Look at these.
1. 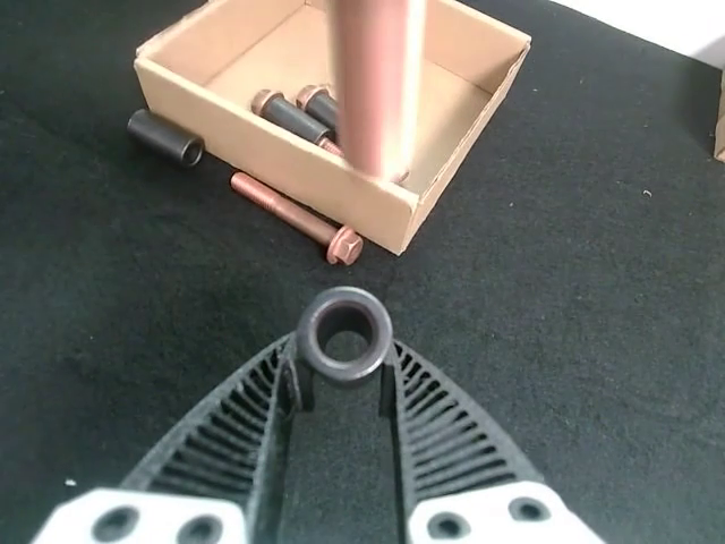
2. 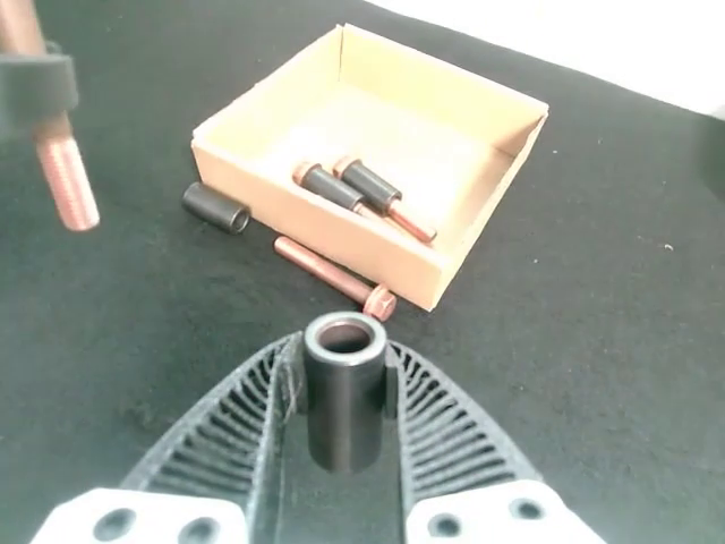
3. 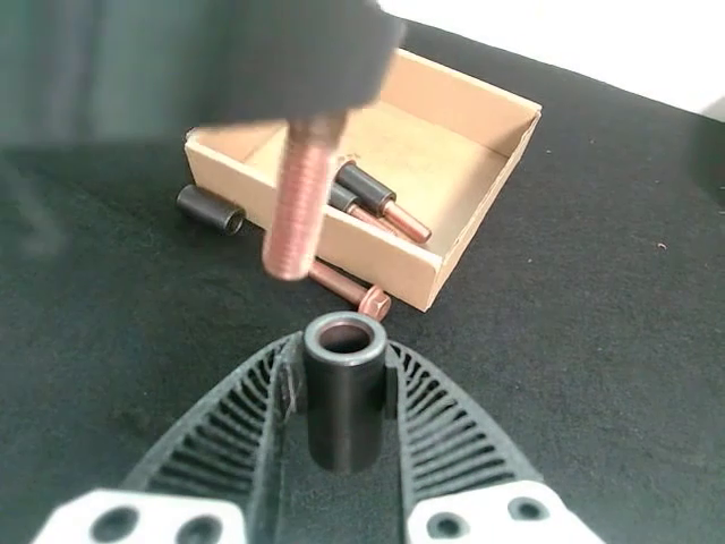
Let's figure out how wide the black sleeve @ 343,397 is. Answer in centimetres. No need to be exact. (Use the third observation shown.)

2 cm

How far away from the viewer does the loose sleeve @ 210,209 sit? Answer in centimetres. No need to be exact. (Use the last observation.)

28 cm

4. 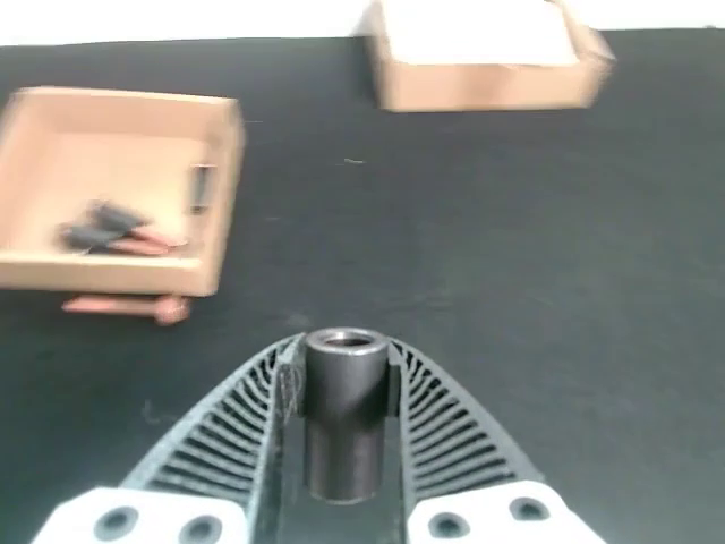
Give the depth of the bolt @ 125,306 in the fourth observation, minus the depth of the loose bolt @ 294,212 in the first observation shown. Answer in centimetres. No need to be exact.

9 cm

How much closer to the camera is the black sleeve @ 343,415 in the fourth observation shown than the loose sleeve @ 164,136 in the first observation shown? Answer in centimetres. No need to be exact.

13 cm

